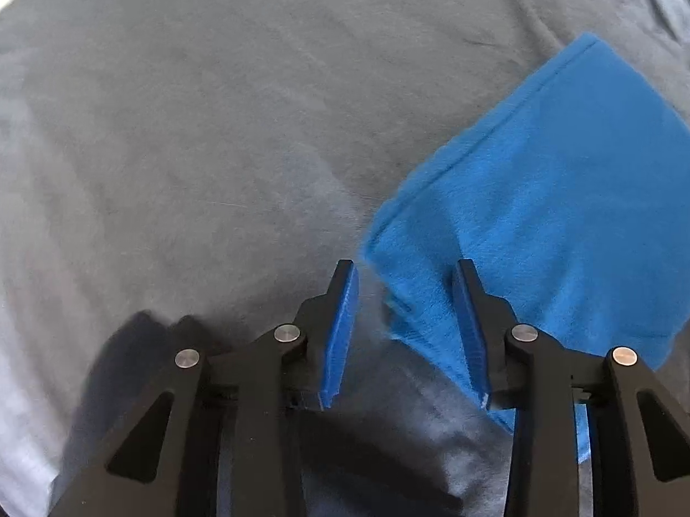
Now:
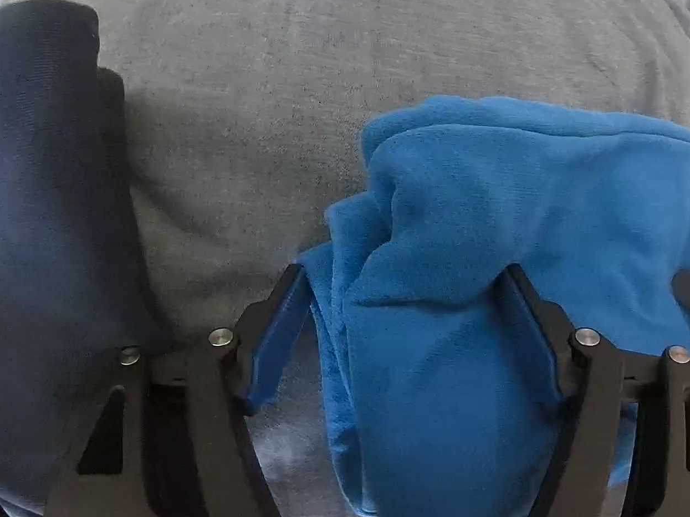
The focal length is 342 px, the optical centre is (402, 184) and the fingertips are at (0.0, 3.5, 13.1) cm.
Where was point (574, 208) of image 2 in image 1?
[520, 195]
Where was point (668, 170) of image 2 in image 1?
[581, 94]
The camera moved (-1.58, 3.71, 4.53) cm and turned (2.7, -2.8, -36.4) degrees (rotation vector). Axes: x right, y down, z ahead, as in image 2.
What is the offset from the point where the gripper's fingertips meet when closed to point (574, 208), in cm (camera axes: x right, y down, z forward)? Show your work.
Match in image 1: (520, 195)
Lens distortion: too large to triangulate
Estimated depth: about 12.0 cm
Right of the camera: about 6.6 cm
Down from the camera: about 0.9 cm
From the fingertips = (right, down, depth) - fingertips = (6.6, 0.9, 12.0) - (0.0, 3.5, 13.1) = (6.6, -2.6, -1.1) cm
Would the fingertips close on that exact spot? no
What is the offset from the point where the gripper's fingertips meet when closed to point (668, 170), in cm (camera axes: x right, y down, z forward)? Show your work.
Match in image 1: (581, 94)
Lens distortion: too large to triangulate
Estimated depth: about 13.5 cm
Right of the camera: about 13.4 cm
Down from the camera: about -0.7 cm
From the fingertips = (right, down, depth) - fingertips = (13.4, -0.7, 13.5) - (0.0, 3.5, 13.1) = (13.4, -4.2, 0.4) cm
Would the fingertips close on that exact spot? no
